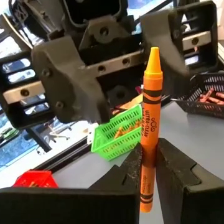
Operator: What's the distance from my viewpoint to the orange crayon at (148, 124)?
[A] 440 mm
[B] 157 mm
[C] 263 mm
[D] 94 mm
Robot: D
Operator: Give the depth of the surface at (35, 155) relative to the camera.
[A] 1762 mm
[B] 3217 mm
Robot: B
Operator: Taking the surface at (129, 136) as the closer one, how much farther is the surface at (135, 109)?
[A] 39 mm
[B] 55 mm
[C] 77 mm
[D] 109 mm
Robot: C
